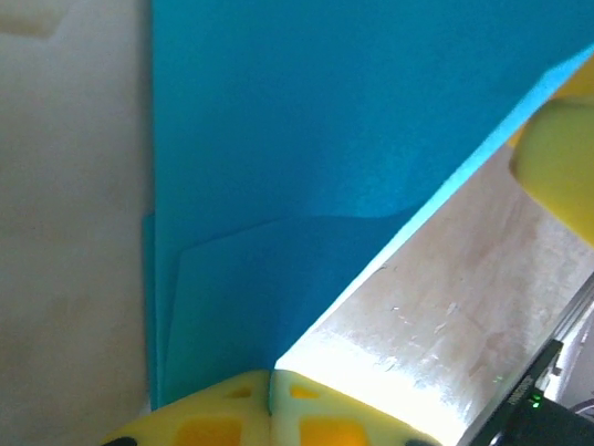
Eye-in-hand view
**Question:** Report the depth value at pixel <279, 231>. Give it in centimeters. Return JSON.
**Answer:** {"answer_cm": 8.1}

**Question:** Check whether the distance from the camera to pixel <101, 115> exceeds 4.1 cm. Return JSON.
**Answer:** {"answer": true}

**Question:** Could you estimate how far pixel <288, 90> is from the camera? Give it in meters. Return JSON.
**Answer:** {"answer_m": 0.074}

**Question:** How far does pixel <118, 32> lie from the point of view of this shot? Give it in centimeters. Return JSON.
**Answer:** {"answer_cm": 6.0}

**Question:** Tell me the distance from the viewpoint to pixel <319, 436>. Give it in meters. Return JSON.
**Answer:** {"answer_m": 0.071}

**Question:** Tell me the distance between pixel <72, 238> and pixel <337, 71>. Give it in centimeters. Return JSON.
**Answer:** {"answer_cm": 5.2}

